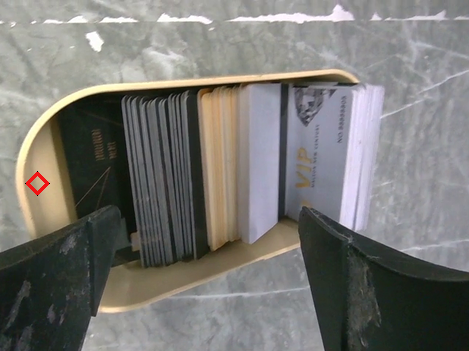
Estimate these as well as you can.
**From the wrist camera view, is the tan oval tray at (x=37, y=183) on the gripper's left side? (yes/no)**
Yes.

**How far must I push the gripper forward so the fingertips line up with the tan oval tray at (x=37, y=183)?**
0.7 cm or so.

